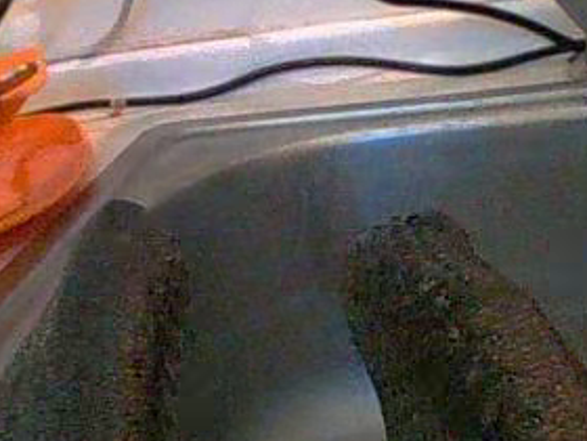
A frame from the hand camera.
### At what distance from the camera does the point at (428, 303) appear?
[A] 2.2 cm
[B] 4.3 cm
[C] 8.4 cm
C

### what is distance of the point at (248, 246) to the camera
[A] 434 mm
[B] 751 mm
A

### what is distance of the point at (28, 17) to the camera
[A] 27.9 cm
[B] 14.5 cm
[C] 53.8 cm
C

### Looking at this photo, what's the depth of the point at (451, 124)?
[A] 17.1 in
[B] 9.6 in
A

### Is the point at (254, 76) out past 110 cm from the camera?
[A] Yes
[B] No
B

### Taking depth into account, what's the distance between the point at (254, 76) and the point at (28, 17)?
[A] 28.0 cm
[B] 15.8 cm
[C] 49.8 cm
B

